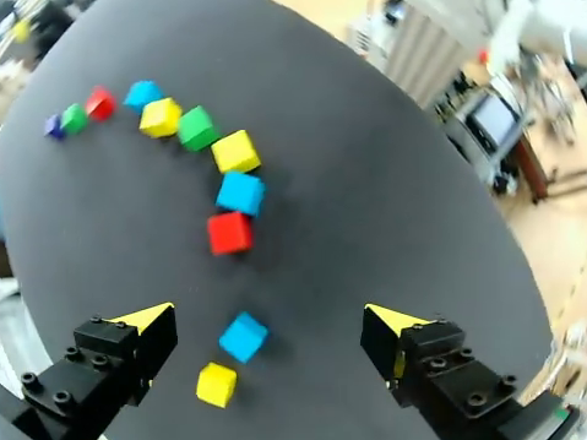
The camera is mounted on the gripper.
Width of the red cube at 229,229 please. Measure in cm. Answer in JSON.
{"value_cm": 3.6}

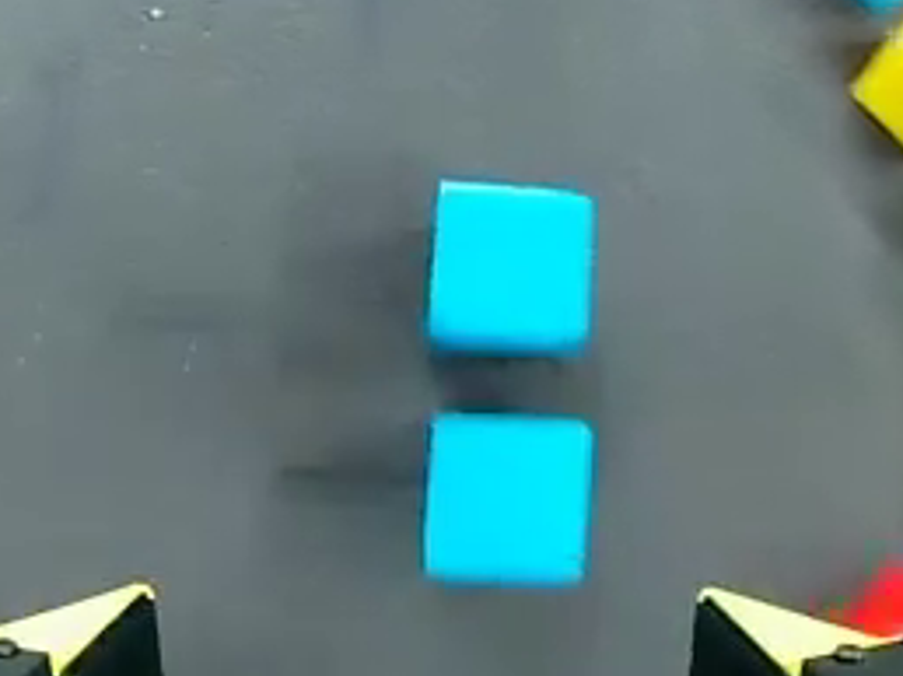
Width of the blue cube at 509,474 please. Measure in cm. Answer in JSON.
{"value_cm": 3.1}

